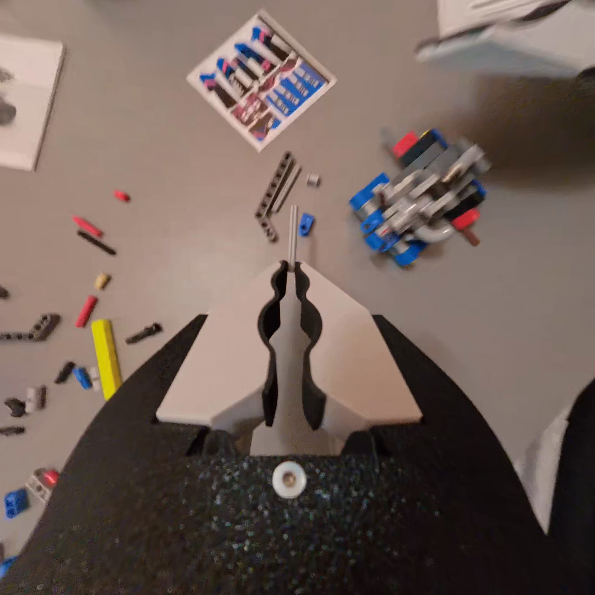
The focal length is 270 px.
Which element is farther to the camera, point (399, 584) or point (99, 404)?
point (99, 404)

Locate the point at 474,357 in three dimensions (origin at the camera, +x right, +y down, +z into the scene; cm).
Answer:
(11.9, 4.0, 18.7)

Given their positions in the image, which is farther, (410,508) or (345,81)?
(345,81)

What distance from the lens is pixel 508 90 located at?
0.657 feet

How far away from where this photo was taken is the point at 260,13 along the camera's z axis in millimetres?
208

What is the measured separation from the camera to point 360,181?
0.650 feet

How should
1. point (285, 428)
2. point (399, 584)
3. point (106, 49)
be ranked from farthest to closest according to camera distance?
point (106, 49) > point (285, 428) > point (399, 584)

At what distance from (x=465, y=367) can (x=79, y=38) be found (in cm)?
38.4

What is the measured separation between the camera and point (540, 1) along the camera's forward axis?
0.19 m

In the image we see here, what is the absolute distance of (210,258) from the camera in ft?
0.64

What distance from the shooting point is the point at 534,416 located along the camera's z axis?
0.18 m

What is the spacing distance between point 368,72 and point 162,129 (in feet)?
0.53

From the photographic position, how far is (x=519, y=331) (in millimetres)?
188

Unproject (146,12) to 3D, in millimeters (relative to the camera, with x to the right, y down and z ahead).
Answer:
(-121, -227, 210)

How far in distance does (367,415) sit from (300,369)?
126 mm

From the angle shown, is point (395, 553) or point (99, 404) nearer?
point (395, 553)

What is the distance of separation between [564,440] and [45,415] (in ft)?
1.29

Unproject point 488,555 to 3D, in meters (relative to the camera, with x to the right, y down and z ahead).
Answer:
(0.029, 0.039, 0.043)

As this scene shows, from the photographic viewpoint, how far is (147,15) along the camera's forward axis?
21.0 cm

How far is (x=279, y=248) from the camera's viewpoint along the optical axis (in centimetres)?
19.5

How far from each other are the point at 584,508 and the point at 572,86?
1.004ft

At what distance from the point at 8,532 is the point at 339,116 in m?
0.37

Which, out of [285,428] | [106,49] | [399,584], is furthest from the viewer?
[106,49]
